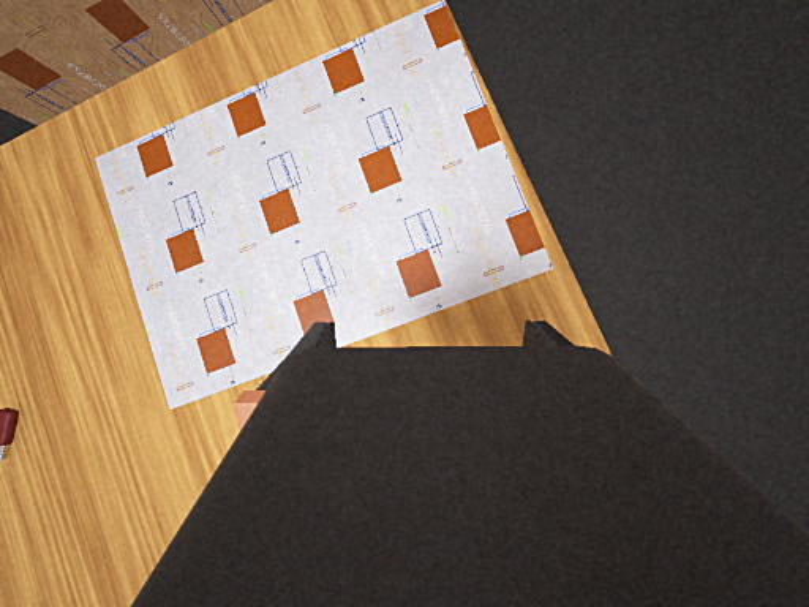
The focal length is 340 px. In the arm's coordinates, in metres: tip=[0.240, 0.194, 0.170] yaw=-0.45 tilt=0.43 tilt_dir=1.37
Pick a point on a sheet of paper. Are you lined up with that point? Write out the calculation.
Sheet of paper: at (319, 207)
Spot straight below the gripper: (435, 328)
Gap right in the image ≈ -0.084 m
Gap up in the image ≈ 0.088 m
Image right, in the arm's axes = (cos(yaw), sin(yaw)) = (cos(-0.45), sin(-0.45)) = (0.900, -0.435)
Image up, in the arm's axes = (-sin(yaw), cos(yaw)) = (0.435, 0.900)
Move = gap right · image right + gap up · image up = -0.084 · (0.900, -0.435) + 0.088 · (0.435, 0.900) = (-0.037, 0.116) m
Goal = tip + move = (0.240, 0.194) + (-0.037, 0.116) = (0.203, 0.310) m
Distance to move = √((-0.037)² + 0.116²) = 0.122 m
Lined up (within 0.02 m)? 0.122 ≥ 0.02, so no
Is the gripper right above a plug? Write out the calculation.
Plug: at (7, 430)
Spot straight below the gripper: (435, 328)
Gap right in the image ≈ -0.332 m
Gap up in the image ≈ -0.079 m
Image right, in the arm's axes = (cos(yaw), sin(yaw)) = (cos(-0.45), sin(-0.45)) = (0.900, -0.435)
Image up, in the arm's axes = (-sin(yaw), cos(yaw)) = (0.435, 0.900)
Move = gap right · image right + gap up · image up = -0.332 · (0.900, -0.435) + (-0.079) · (0.435, 0.900) = (-0.333, 0.073) m
Goal = tip + move = (0.240, 0.194) + (-0.333, 0.073) = (-0.093, 0.267) m
Distance to move = √((-0.333)² + 0.073²) = 0.341 m
Lined up (within 0.02 m)? 0.341 ≥ 0.02, so no
